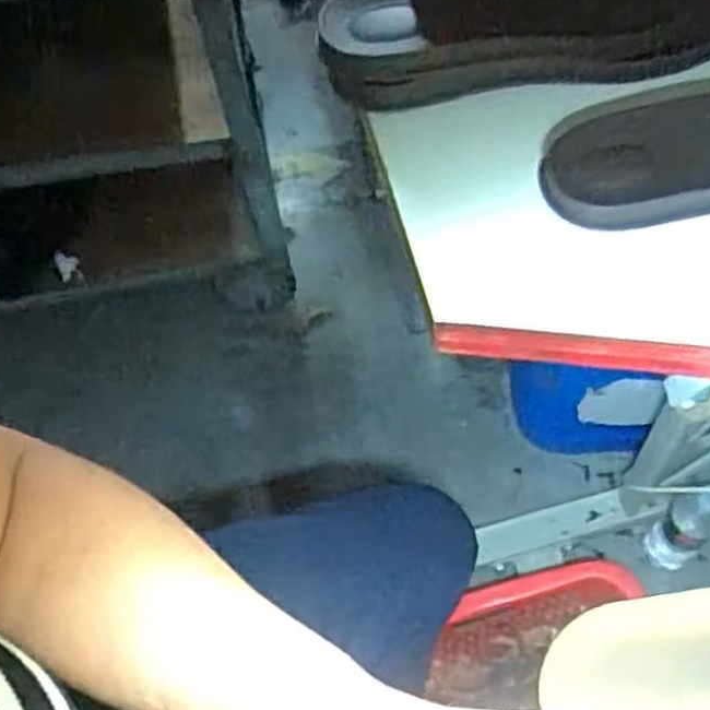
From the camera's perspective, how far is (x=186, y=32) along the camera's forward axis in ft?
3.073

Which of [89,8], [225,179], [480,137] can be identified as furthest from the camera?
[225,179]

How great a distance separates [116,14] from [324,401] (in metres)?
0.602

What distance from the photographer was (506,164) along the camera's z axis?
567 millimetres

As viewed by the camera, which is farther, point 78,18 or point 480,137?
point 78,18

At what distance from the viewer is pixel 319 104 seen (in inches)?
62.41

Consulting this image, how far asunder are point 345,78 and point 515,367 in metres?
0.758

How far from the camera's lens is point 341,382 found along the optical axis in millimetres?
1313

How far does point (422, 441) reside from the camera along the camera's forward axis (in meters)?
1.263

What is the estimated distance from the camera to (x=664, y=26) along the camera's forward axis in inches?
23.03

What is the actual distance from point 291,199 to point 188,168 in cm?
42.1

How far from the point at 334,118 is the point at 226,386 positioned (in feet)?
1.784

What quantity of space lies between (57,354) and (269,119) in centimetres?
57.6

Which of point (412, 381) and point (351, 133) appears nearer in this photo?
point (412, 381)

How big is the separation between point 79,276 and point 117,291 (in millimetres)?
52

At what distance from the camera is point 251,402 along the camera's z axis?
1.304 m

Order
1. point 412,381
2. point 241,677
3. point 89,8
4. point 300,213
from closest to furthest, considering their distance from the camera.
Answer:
point 241,677 < point 89,8 < point 412,381 < point 300,213

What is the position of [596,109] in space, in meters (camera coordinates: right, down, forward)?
(0.160, -0.161, 0.569)

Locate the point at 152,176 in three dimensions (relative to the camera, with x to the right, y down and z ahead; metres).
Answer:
(-0.236, -0.209, 1.069)

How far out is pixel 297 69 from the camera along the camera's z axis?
1.623 meters

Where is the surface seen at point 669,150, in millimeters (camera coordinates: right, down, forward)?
(196, -128, 534)

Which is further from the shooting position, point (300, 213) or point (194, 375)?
point (300, 213)

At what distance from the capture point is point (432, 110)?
585mm
